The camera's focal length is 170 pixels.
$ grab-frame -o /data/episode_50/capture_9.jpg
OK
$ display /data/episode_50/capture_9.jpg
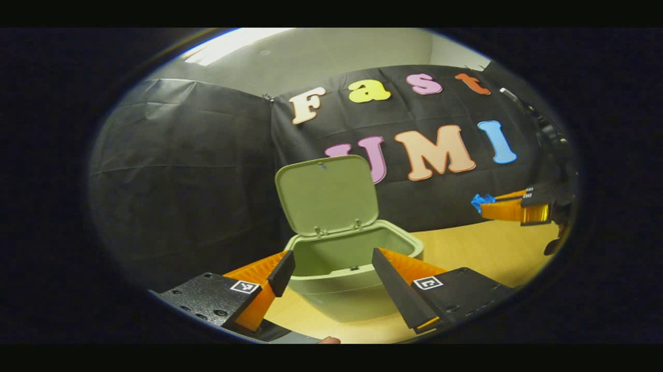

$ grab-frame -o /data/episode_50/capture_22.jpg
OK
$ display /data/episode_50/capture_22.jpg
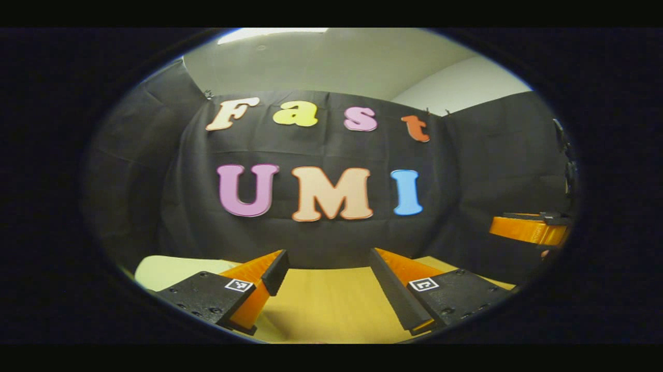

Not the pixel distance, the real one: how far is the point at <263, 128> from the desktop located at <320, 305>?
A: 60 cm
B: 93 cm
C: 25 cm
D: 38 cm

B

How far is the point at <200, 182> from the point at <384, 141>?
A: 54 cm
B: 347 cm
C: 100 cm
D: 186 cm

C

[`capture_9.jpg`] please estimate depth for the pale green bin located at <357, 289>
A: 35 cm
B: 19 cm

B

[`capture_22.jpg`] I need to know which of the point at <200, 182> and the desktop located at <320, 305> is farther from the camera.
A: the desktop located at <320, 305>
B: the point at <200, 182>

B

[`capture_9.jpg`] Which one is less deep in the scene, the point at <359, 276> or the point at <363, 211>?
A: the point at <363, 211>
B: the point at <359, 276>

B

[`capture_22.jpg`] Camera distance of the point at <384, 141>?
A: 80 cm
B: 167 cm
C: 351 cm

A

